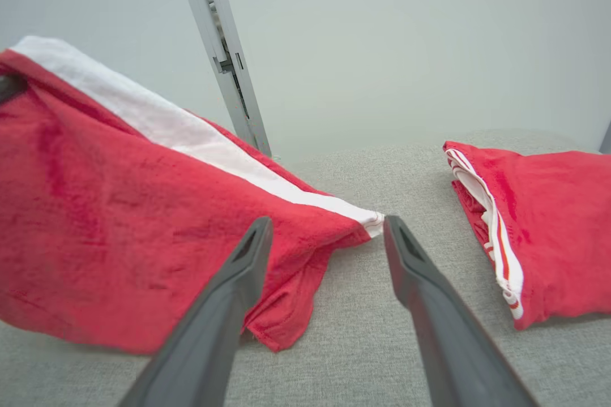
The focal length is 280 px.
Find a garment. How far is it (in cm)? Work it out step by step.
Pixel: (96, 226)
Endpoints: (78, 343), (200, 117)
Size in the image = sqrt((200 - 78)^2 + (343 - 117)^2) = 257 px
Actual size: about 18.0 cm
Distance = focal length * actual size / size in the image = 280 * 18.0 / 257 = 19.6 cm
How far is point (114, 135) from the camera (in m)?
0.18
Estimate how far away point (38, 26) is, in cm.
60.4
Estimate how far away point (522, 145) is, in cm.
36.3
